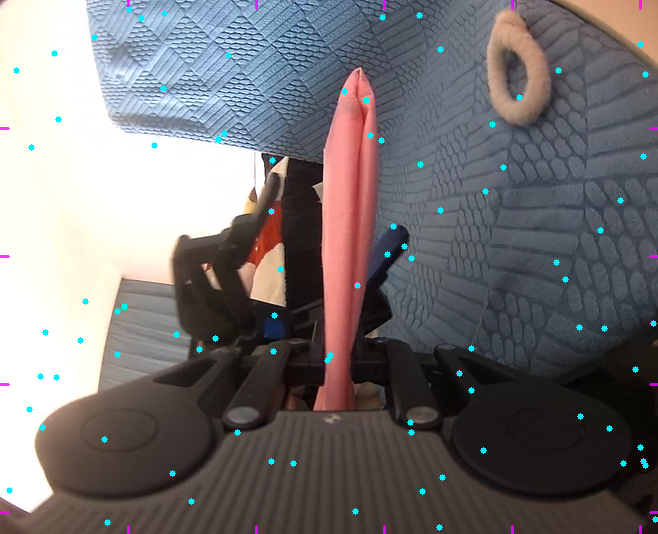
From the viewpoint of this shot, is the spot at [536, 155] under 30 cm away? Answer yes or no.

yes

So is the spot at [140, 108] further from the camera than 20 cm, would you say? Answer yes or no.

yes

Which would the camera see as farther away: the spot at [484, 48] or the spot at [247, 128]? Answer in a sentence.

As for the spot at [484, 48] and the spot at [247, 128], the farther away is the spot at [247, 128].

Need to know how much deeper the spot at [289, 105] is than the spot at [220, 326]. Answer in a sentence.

With the spot at [220, 326] set to zero depth, the spot at [289, 105] sits at 21.2 cm.

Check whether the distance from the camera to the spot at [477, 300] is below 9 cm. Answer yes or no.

no

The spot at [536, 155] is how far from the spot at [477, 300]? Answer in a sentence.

The 3D distance between the spot at [477, 300] and the spot at [536, 155] comes to 10.7 cm.

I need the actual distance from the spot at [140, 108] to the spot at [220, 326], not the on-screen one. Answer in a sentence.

Measured point to point, the spot at [140, 108] and the spot at [220, 326] are 46.3 cm apart.

